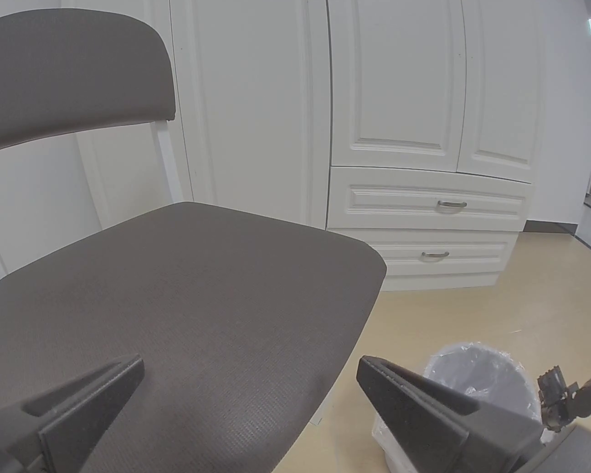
* **the spot at (x=188, y=265) distance to camera:** 19.2 cm
* **how much farther the spot at (x=205, y=53) is than the spot at (x=274, y=249):** 25.6 cm
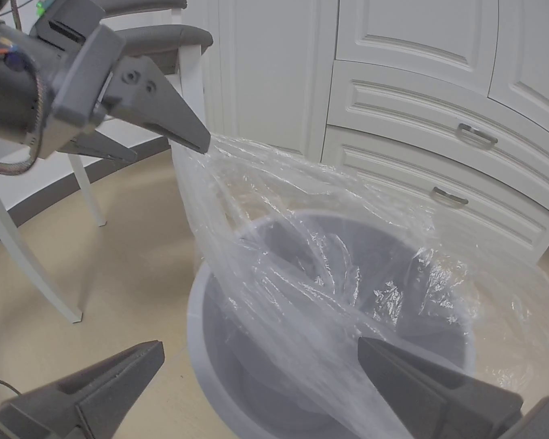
* **the spot at (x=252, y=117) distance to camera:** 70.4 cm
* **how much farther the spot at (x=419, y=103) is than the spot at (x=187, y=78):** 22.6 cm
